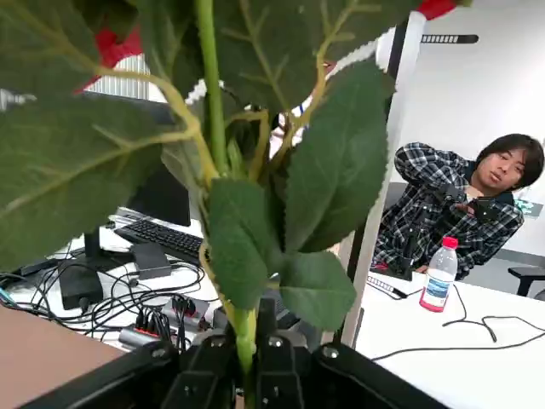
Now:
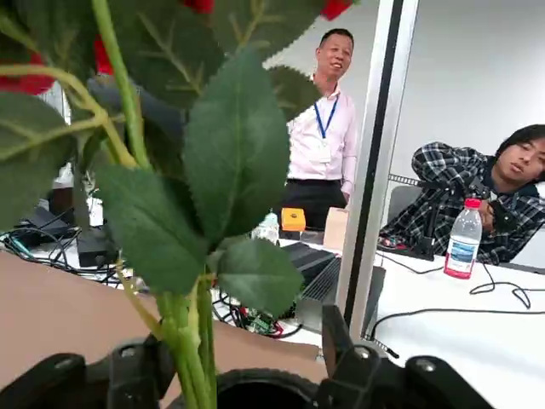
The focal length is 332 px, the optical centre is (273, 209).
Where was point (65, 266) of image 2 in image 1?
[49, 313]
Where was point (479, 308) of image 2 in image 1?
[449, 346]
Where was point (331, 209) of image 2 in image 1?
hidden
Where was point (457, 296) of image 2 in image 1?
[430, 329]
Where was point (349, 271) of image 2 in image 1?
hidden
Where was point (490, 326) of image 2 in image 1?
[458, 368]
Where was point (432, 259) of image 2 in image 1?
[410, 279]
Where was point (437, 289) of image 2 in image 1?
[412, 322]
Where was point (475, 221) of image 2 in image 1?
[451, 257]
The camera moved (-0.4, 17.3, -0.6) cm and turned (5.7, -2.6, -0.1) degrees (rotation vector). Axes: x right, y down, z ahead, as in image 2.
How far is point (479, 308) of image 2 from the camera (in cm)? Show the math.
Match in image 1: (449, 346)
Lens distortion: small
Corrected for the turn = (449, 346) rotated by (-5.7, 2.6, 0.1) degrees = (478, 391)
Parallax in y = 391 − 308 = 83 px
Pixels from centre = 391 − 209 = 182 px
Depth = (focal length × move down − pixels from centre × move ahead) / parallax = (332 × 17.3 − 182 × (-0.6)) / 83 = (5743.6 − (-109.2)) / 83 = 5852.8 / 83 = 70.5 cm
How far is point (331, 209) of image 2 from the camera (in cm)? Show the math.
Match in image 1: hidden, so can't triangulate
Depth by eye ≈ 116.7 cm
